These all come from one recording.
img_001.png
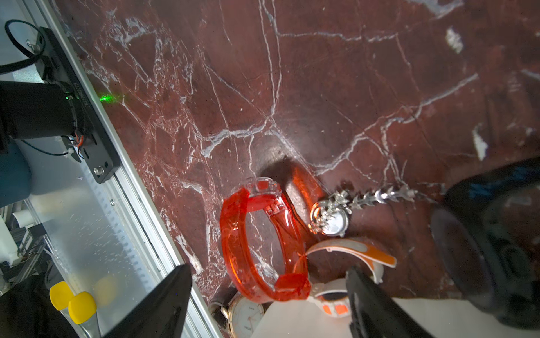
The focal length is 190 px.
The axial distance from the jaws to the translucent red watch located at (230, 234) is 21 millimeters.
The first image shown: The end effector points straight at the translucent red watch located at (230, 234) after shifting 21 millimeters left and 4 millimeters up.
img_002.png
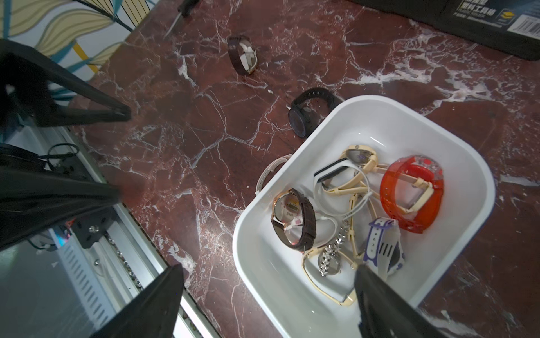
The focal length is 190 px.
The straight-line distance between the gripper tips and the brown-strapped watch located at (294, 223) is 146 millimeters.
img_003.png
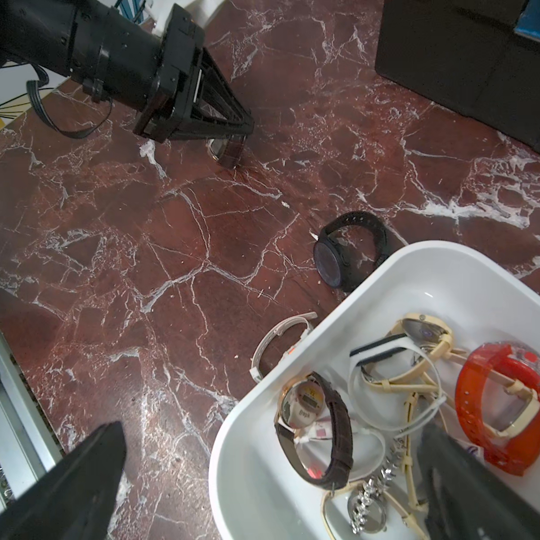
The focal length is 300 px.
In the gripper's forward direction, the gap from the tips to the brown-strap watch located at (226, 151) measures 281 millimeters.
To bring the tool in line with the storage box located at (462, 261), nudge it right.
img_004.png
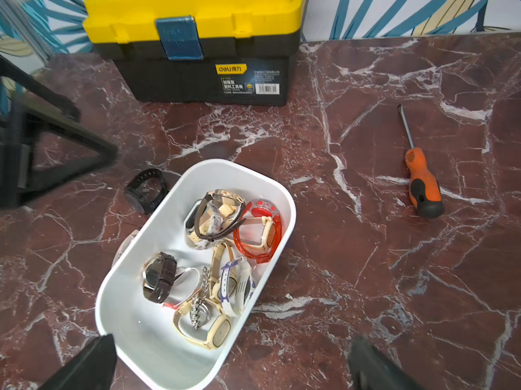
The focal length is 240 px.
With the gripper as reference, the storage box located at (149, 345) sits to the left.
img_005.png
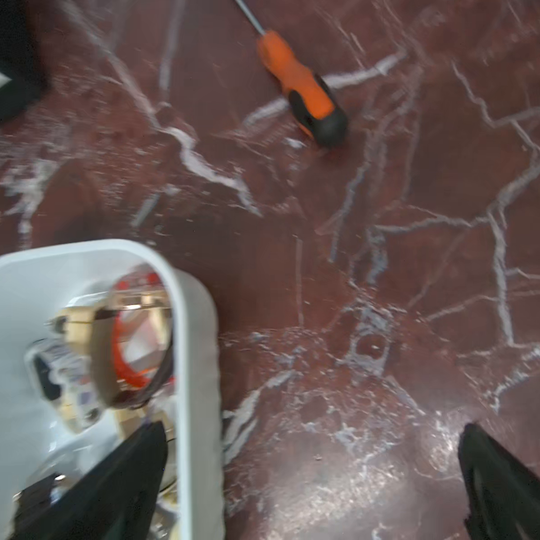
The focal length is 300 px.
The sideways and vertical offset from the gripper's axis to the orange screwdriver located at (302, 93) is 5 millimeters left and 93 millimeters up.
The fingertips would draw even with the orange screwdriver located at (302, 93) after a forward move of 172 millimeters.
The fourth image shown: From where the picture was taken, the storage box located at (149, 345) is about 294 millimeters away.
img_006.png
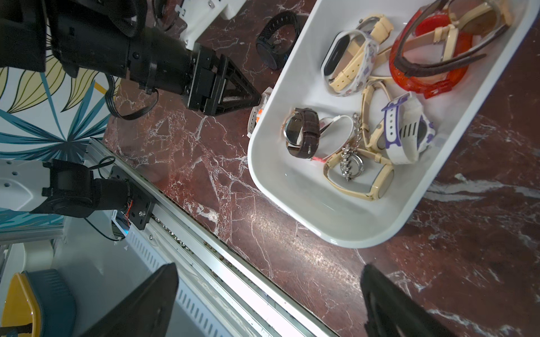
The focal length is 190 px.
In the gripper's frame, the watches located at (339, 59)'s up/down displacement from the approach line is 94 millimeters up.
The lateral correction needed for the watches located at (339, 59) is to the right.
